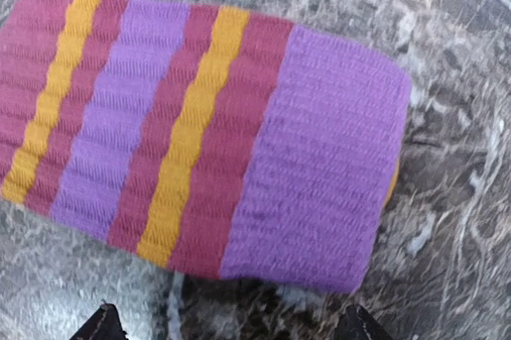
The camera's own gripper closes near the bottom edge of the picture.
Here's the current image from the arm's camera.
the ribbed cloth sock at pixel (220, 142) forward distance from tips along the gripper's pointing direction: 4.0 cm
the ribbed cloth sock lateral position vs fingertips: 0.4 cm left
